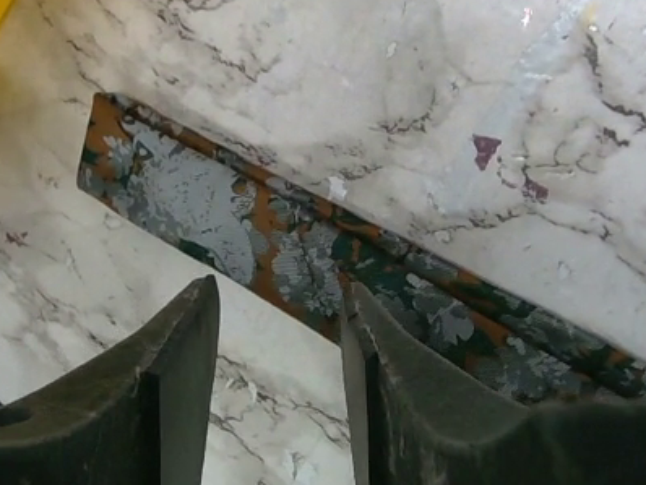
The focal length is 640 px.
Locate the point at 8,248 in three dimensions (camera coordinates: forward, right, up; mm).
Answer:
(270, -136, -3)

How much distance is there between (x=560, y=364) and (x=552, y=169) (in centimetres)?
4.9

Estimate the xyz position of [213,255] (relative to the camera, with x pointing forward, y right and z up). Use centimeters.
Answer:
(19.6, -3.4, -0.4)

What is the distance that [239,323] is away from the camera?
8.59 inches

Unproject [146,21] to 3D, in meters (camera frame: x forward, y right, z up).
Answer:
(0.218, -0.062, 0.077)

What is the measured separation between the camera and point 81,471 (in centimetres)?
5.8

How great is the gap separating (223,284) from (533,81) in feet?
0.387

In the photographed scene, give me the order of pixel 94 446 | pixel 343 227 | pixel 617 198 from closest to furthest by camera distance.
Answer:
pixel 94 446 → pixel 617 198 → pixel 343 227

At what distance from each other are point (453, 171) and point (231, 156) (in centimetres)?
7.0

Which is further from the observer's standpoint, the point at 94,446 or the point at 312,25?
the point at 312,25

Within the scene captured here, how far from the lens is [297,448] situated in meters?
0.215

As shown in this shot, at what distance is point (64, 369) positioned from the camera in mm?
264

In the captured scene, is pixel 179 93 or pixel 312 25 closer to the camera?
pixel 312 25

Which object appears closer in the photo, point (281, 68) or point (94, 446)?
point (94, 446)

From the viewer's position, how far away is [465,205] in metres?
0.177

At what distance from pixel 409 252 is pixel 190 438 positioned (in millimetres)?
88

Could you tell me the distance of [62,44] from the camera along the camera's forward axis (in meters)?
0.238

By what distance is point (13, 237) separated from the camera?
0.267 m

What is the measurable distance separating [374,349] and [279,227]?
0.289ft

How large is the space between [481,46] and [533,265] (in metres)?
0.060

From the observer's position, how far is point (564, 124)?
162mm

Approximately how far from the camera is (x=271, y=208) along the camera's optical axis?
184mm

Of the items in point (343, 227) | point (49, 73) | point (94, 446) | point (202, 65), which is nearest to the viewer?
point (94, 446)
